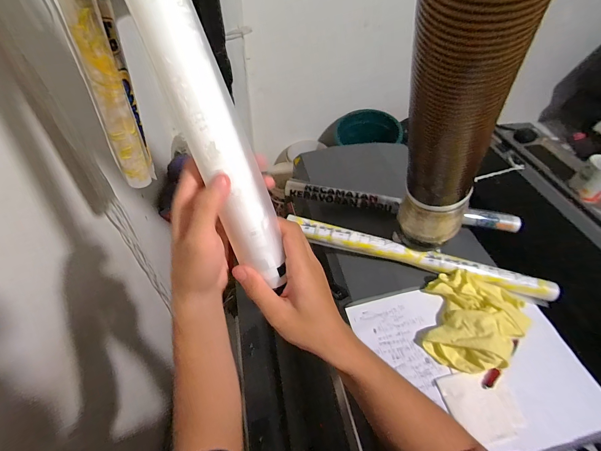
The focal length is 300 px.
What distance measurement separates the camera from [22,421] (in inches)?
22.54

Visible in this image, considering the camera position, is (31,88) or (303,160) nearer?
(31,88)

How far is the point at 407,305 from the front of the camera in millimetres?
635

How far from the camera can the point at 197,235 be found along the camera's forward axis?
253mm

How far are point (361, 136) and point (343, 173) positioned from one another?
0.61 m

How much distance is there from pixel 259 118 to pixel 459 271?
1.14 m

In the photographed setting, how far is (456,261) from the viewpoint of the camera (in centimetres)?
66.8

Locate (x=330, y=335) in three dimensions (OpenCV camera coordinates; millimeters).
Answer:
(30, 108, 298)

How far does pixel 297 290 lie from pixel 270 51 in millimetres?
1313

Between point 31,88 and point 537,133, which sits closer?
point 31,88

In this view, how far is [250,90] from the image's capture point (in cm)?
137.7

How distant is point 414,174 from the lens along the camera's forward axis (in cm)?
52.3

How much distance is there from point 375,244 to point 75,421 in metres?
0.81

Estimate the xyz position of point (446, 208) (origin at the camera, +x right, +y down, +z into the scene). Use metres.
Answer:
(0.271, -0.031, 0.561)

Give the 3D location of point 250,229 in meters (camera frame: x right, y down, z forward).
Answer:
(-0.048, 0.004, 0.289)

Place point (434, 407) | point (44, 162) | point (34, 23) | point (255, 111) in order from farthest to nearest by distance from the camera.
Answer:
point (255, 111) → point (44, 162) → point (34, 23) → point (434, 407)

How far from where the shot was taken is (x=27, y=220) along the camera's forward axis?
1.894 ft

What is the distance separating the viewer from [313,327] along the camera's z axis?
292mm

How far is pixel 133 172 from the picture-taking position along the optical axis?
520mm

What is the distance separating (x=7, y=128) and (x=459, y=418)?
917 mm

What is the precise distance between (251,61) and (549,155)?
117.5cm

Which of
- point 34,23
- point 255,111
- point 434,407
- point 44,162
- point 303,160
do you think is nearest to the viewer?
point 434,407

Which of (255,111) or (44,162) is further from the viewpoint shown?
(255,111)
